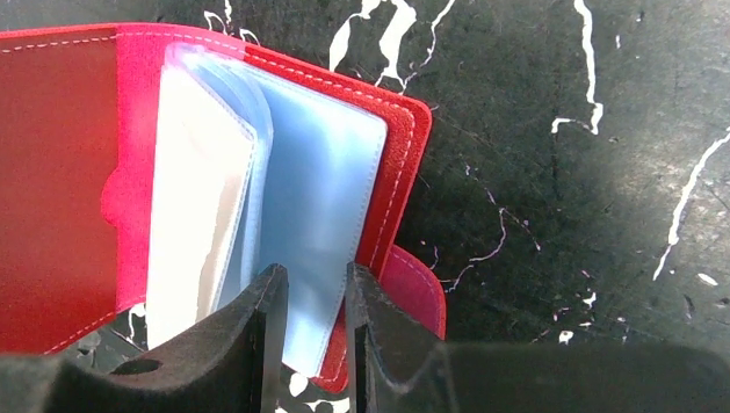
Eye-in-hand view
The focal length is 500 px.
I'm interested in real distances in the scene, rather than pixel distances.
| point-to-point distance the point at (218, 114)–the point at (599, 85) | 0.090 m |
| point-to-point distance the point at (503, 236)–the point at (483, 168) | 0.019 m |
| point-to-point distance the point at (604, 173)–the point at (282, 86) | 0.085 m |
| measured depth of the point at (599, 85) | 0.115 m |
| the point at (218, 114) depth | 0.125 m |
